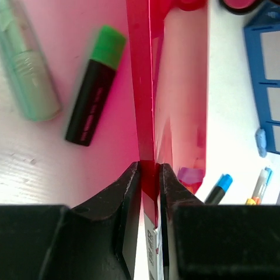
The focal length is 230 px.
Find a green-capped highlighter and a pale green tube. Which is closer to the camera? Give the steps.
Green-capped highlighter: at (94, 96), depth ≈ 19.6 cm
Pale green tube: at (21, 64), depth ≈ 15.6 cm
Depths: 15.6 < 19.6
Answer: pale green tube
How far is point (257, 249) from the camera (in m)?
0.030
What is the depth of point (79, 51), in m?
0.192
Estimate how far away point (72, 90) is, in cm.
19.5
